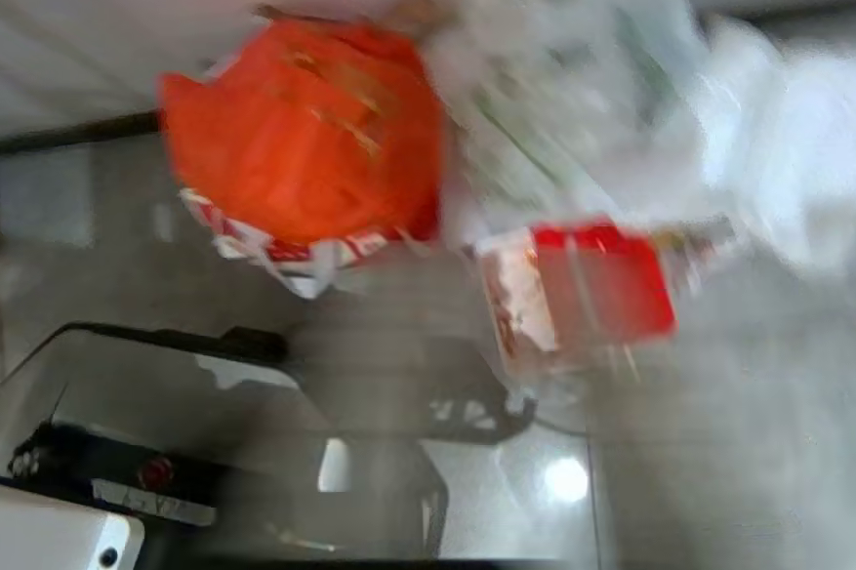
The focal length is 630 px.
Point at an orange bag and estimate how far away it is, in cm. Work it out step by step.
Location: (305, 137)
Opposite edges: (167, 136), (441, 127)
Size in the image = sqrt((441 - 167)**2 + (136 - 127)**2) = 274 px
Physical size ~ 24.6 cm
Distance = focal length * physical size / size in the image = 630 * 24.6 / 274 = 56.6 cm
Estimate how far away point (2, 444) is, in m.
0.638
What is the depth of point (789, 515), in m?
0.752
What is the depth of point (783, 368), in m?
0.754
